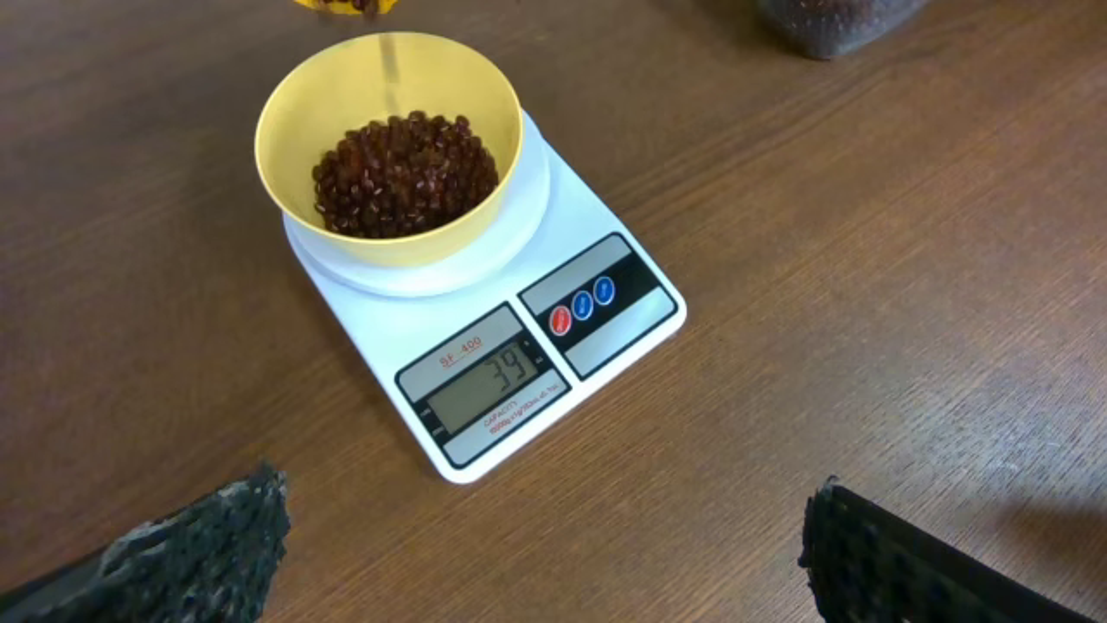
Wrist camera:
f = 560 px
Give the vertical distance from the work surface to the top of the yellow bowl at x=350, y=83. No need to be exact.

8 cm

